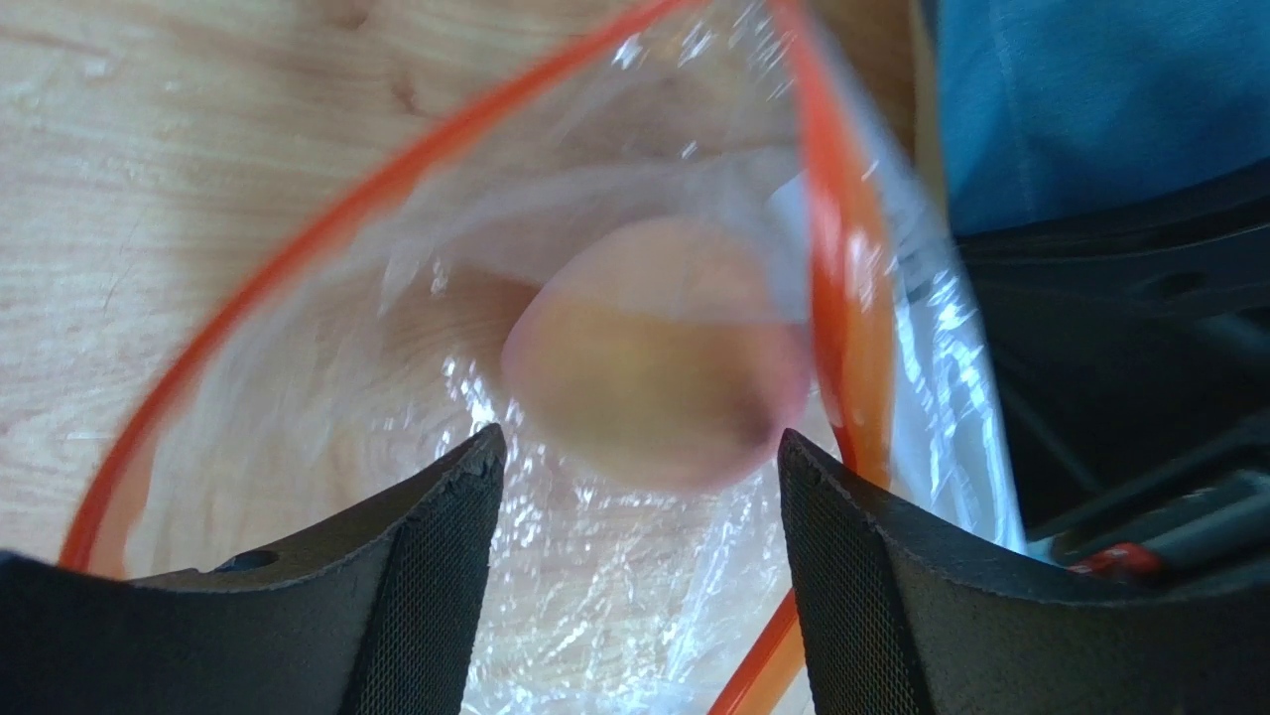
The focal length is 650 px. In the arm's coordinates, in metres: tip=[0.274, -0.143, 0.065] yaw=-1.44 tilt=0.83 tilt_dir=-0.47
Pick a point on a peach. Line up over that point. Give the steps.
Peach: pixel (656, 358)
Going straight down, the gripper lands at: (543, 389)
Gap right in the image ~ 0.012 m
Gap up in the image ~ 0.017 m
Image right, in the arm's axes = (cos(yaw), sin(yaw)) = (cos(-1.44), sin(-1.44)) = (0.130, -0.991)
Image up, in the arm's axes = (-sin(yaw), cos(yaw)) = (0.991, 0.130)
Move = gap right * image right + gap up * image up = 0.012 * (0.130, -0.991) + 0.017 * (0.991, 0.130) = (0.018, -0.010) m
Goal = tip + move = (0.274, -0.143) + (0.018, -0.010) = (0.292, -0.153) m
Distance to move = sqrt(0.018**2 + (-0.010)**2) = 0.021 m
Lined up already (within 0.02 m)? 0.021 >= 0.02, so no
